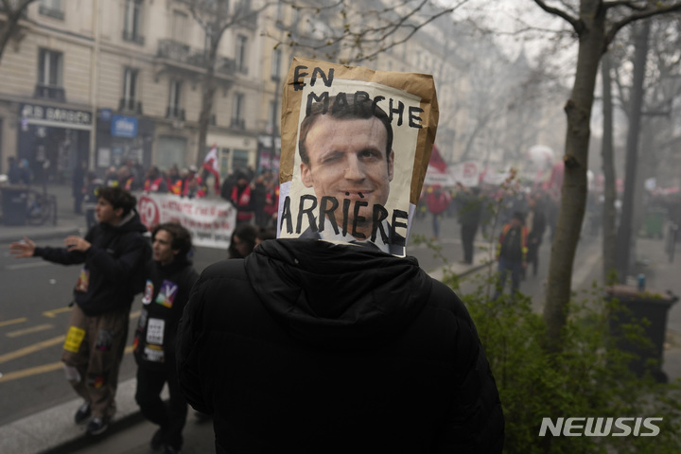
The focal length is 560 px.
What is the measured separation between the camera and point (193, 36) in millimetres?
25875

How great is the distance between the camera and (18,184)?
14922 millimetres

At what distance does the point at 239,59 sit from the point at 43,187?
555 inches

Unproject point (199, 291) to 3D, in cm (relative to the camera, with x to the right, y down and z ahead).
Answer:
(-37, 17, 149)

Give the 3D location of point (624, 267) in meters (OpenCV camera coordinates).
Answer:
(5.10, 0.72, 10.07)

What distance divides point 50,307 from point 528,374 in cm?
664

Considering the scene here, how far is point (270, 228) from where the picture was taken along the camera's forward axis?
4883mm

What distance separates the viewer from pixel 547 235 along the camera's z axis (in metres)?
23.5

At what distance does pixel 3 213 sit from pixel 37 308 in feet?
25.4

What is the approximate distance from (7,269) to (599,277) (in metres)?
12.9

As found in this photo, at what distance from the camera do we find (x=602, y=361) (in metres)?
3.36

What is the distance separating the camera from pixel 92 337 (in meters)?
3.96

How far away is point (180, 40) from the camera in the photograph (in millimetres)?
25031

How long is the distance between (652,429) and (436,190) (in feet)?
39.5

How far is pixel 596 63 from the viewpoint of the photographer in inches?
156

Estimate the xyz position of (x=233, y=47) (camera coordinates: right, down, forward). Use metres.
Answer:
(-5.18, -8.65, 27.11)

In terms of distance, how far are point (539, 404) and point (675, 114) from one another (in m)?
32.3

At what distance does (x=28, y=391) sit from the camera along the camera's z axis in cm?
479

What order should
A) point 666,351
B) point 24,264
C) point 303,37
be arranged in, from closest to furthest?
point 303,37, point 666,351, point 24,264

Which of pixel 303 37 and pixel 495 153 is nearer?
pixel 303 37

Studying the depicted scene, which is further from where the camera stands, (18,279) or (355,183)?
(18,279)

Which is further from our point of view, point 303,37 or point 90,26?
point 90,26

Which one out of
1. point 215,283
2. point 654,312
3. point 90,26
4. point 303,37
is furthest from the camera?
point 90,26
